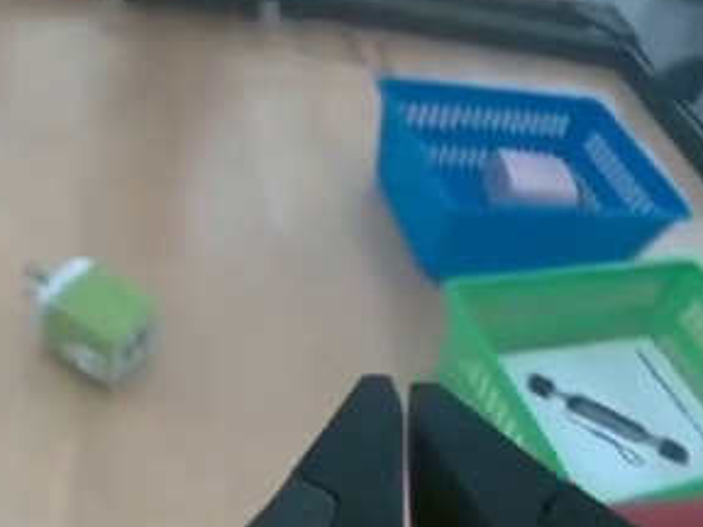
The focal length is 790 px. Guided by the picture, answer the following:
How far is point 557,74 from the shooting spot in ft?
2.123

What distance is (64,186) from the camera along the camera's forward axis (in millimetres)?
393

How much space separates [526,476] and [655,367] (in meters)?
0.342

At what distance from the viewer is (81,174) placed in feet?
1.323

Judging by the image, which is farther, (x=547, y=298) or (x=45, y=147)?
(x=45, y=147)

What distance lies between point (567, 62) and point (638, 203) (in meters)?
0.254

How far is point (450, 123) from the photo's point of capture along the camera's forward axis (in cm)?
47.2

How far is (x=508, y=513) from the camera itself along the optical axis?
69mm

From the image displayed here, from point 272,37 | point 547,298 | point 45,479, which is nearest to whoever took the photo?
point 45,479

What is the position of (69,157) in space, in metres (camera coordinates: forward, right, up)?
(0.410, -0.146, 0.055)

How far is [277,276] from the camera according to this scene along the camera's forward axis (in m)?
0.387

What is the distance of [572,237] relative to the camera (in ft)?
1.359

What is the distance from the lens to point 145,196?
1.326 ft

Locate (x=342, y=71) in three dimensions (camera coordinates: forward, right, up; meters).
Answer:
(0.556, -0.006, 0.132)

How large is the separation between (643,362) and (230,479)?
214mm

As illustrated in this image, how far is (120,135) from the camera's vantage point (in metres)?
0.436

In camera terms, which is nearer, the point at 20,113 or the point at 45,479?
the point at 45,479

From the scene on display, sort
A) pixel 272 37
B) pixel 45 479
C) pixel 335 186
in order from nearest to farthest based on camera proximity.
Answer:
pixel 45 479
pixel 335 186
pixel 272 37

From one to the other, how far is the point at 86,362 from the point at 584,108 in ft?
1.123

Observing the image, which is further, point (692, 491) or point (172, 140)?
point (172, 140)

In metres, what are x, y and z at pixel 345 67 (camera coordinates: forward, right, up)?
(0.563, -0.004, 0.137)

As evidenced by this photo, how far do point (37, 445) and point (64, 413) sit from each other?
0.66 inches

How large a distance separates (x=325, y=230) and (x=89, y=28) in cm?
21.8
